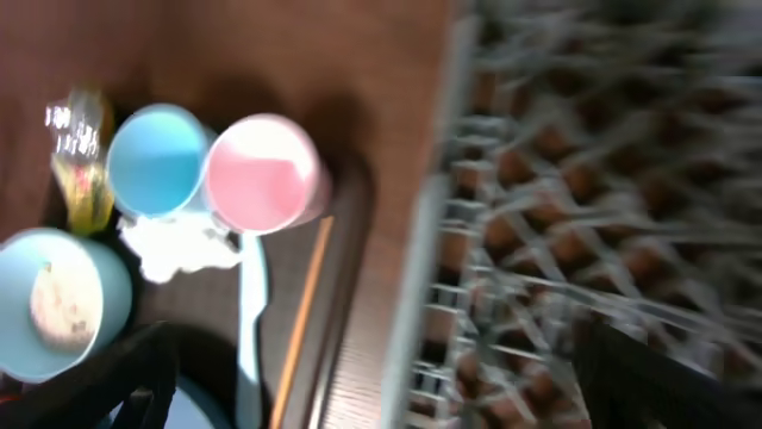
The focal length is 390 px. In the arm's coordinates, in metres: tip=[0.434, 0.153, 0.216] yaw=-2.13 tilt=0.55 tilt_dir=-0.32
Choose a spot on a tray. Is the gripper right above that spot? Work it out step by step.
Tray: at (194, 302)
Going straight down, the gripper lands at: (410, 298)
Offset right in the image ≈ -0.195 m
Offset up in the image ≈ -0.018 m
Image right, in the arm's axes = (cos(yaw), sin(yaw)) = (cos(-2.13), sin(-2.13)) = (-0.531, -0.848)
Image up, in the arm's axes = (-sin(yaw), cos(yaw)) = (0.848, -0.531)
Move = offset right · image right + offset up · image up = -0.195 · (-0.531, -0.848) + (-0.018) · (0.848, -0.531) = (0.088, 0.175) m
Target = tip + move = (0.434, 0.153) + (0.088, 0.175) = (0.522, 0.328) m
Length of the move = √(0.088² + 0.175²) = 0.196 m
Lined up (within 0.02 m)? 0.196 ≥ 0.02, so no
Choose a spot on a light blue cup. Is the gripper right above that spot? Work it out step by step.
Light blue cup: at (32, 362)
Going straight down, the gripper lands at: (410, 298)
Offset right in the image ≈ -0.321 m
Offset up in the image ≈ -0.068 m
Image right, in the arm's axes = (cos(yaw), sin(yaw)) = (cos(-2.13), sin(-2.13)) = (-0.531, -0.848)
Image up, in the arm's axes = (-sin(yaw), cos(yaw)) = (0.848, -0.531)
Move = offset right · image right + offset up · image up = -0.321 · (-0.531, -0.848) + (-0.068) · (0.848, -0.531) = (0.113, 0.308) m
Target = tip + move = (0.434, 0.153) + (0.113, 0.308) = (0.547, 0.461) m
Length of the move = √(0.113² + 0.308²) = 0.328 m
Lined up (within 0.02 m)? 0.328 ≥ 0.02, so no
